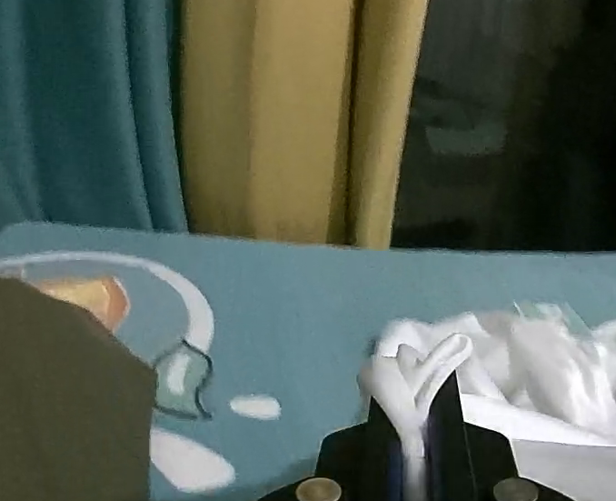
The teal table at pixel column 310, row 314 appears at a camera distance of 51.2 centimeters.
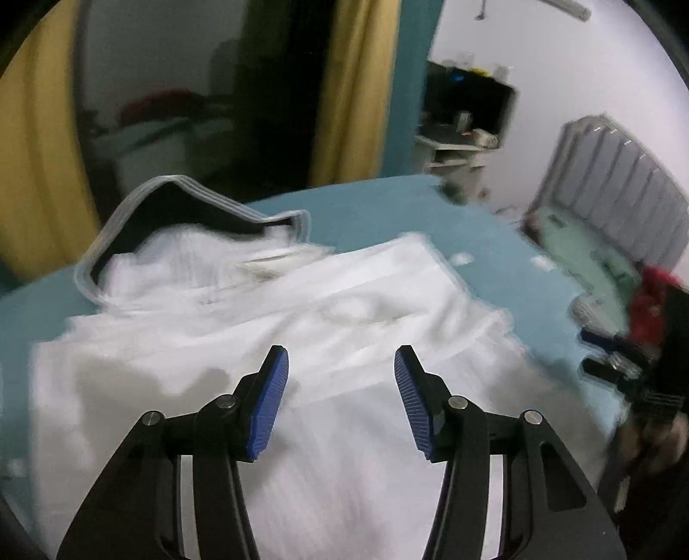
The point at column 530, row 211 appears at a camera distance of 152.6 centimeters.
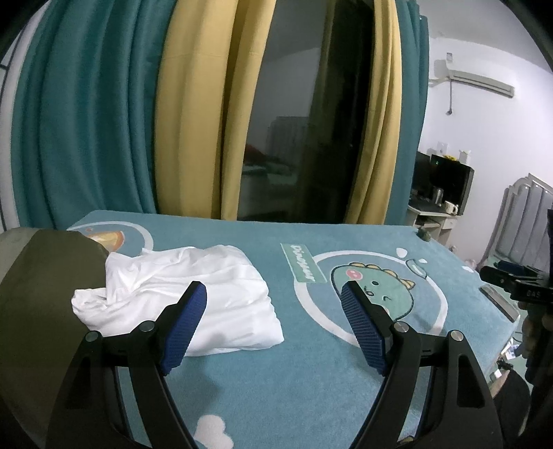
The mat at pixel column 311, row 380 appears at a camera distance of 20.6 centimeters.
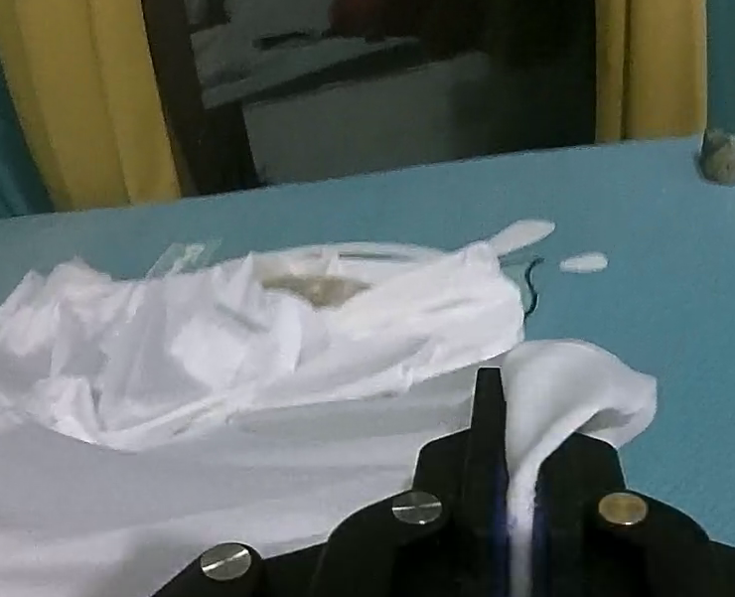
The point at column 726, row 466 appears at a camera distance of 23.7 centimeters.
